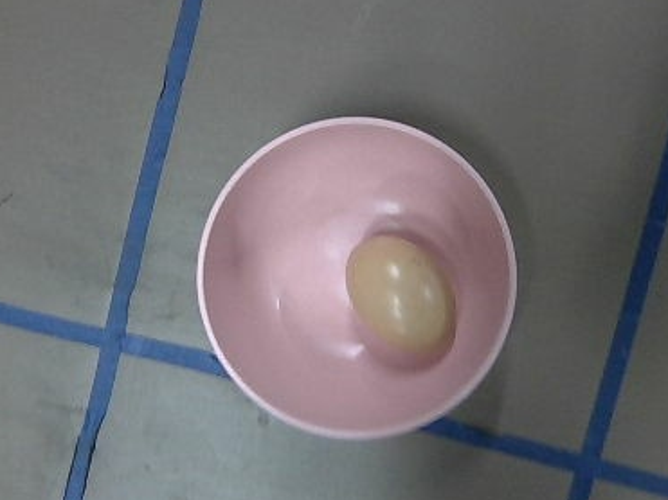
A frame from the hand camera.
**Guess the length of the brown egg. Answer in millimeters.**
59 millimetres

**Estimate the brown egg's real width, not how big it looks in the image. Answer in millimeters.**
41 millimetres

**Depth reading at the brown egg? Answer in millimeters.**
368 millimetres

